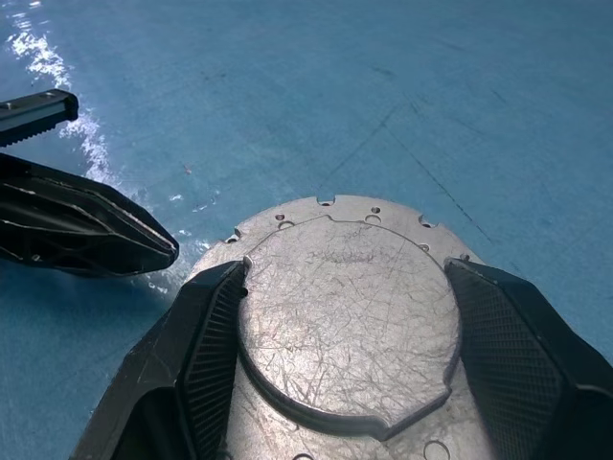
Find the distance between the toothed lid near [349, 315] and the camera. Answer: ~9.3 centimetres
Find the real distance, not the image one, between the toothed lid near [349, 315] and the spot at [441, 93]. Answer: ~19.5 centimetres
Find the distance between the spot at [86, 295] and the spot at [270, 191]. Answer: ~9.1 centimetres
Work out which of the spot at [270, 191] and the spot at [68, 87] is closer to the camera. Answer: the spot at [270, 191]
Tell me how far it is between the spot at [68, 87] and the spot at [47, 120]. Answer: ~11.1 centimetres
